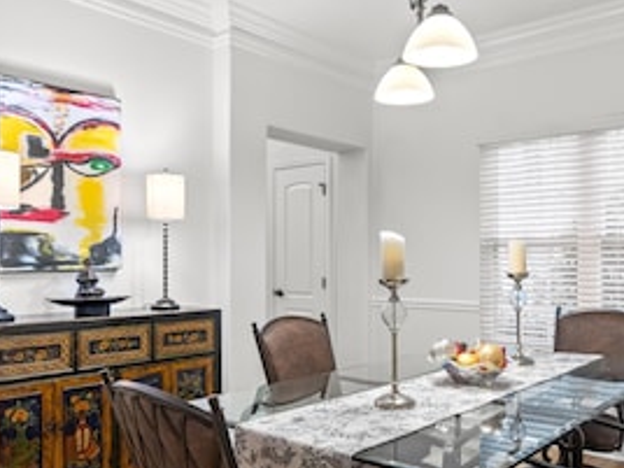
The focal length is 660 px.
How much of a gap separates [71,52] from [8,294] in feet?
4.19

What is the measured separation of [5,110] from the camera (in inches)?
131

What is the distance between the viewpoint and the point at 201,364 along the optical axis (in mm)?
3446

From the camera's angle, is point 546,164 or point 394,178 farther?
point 394,178

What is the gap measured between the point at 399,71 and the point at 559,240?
80.2 inches

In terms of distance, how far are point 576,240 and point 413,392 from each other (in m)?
2.18

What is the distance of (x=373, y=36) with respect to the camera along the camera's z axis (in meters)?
4.58

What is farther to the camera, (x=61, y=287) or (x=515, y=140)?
(x=515, y=140)

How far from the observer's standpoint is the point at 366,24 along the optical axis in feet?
14.4

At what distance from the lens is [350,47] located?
15.8ft

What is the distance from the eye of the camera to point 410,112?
4939 millimetres

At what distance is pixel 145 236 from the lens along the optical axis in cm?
383

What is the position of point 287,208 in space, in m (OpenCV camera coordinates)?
(-0.19, -0.21, 5.86)

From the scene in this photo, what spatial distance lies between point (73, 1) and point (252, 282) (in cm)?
185

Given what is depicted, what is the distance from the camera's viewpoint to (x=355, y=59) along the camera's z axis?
4976 millimetres

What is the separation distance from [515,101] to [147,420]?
361 centimetres

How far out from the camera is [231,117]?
4207 mm

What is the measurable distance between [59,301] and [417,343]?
8.41 ft

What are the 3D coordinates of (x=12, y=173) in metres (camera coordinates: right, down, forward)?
(-1.27, -0.25, 3.01)

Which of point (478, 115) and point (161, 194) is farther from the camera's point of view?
point (478, 115)

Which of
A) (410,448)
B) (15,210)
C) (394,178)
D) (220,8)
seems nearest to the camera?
(410,448)

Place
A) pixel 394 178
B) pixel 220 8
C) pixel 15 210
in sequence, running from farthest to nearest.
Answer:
pixel 394 178 → pixel 220 8 → pixel 15 210

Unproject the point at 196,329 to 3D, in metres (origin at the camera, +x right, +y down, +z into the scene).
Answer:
(-0.58, 0.50, 3.44)
